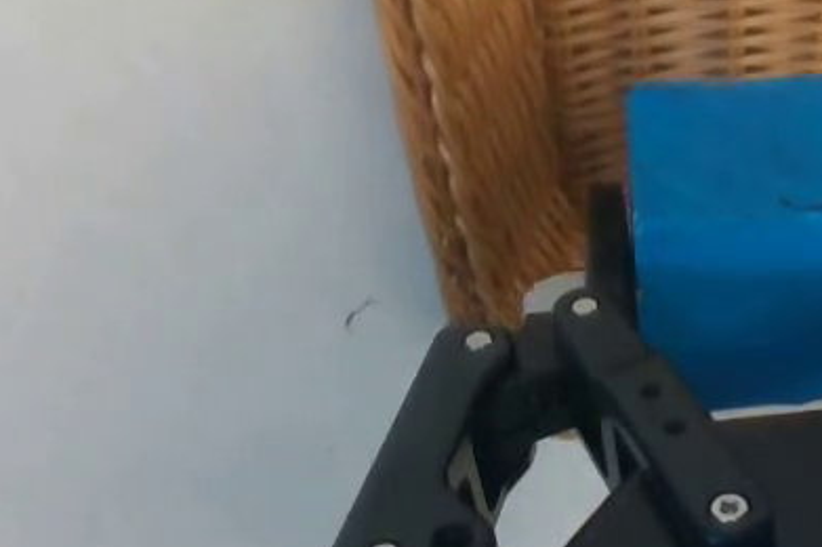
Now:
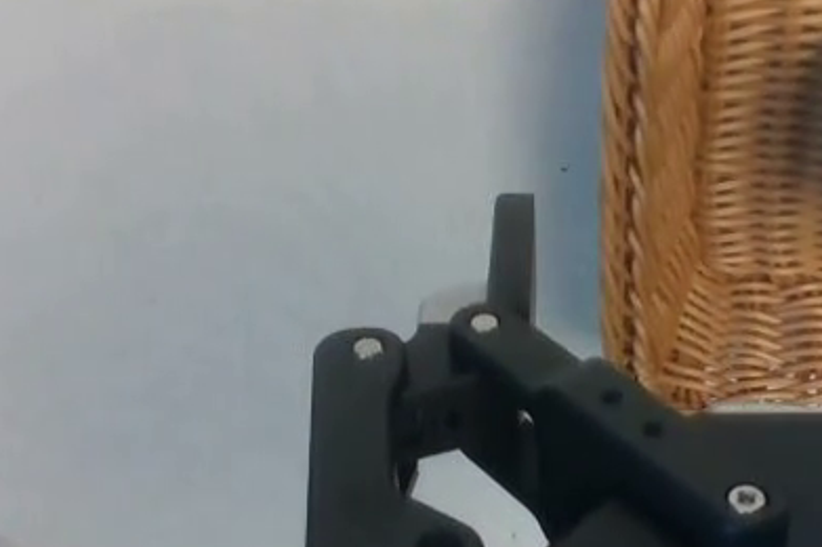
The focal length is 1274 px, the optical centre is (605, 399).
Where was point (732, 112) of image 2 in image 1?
[585, 59]
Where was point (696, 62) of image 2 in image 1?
[525, 3]
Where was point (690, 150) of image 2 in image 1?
[538, 107]
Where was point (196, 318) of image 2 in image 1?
[58, 349]
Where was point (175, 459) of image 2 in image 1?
[76, 500]
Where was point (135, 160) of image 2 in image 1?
out of view
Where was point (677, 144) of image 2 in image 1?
[514, 105]
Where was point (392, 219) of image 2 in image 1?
[238, 221]
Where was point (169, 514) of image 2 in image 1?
out of view
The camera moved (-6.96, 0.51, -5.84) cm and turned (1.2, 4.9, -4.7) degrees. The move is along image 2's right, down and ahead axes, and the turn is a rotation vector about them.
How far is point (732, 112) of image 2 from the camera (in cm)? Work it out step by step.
Same point in image 1: (585, 59)
Lens distortion: small
With the camera's turn undone = (585, 59) rotated by (-1.2, -4.9, 4.7) degrees = (503, 81)
Shift in x = 503 - 732 = -229 px
Pixels from centre = 503 - 605 = -102 px
Depth = (focal length * move right - pixels from centre * move ahead) / shift = (1274 * (-6.96) - (-102) * (-5.84)) / (-229) = (-8867.04 - 595.68) / (-229) = -9462.72 / (-229) = 41.3 cm
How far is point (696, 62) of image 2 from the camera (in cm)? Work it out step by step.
Same point in image 1: (525, 3)
Lens distortion: small
With the camera's turn undone = (525, 3) rotated by (-1.2, -4.9, 4.7) degrees = (448, 19)
Shift in x = 448 - 696 = -248 px
Pixels from centre = 448 - 605 = -157 px
Depth = (focal length * move right - pixels from centre * move ahead) / shift = (1274 * (-6.96) - (-157) * (-5.84)) / (-248) = (-8867.04 - 916.88) / (-248) = -9783.92 / (-248) = 39.5 cm
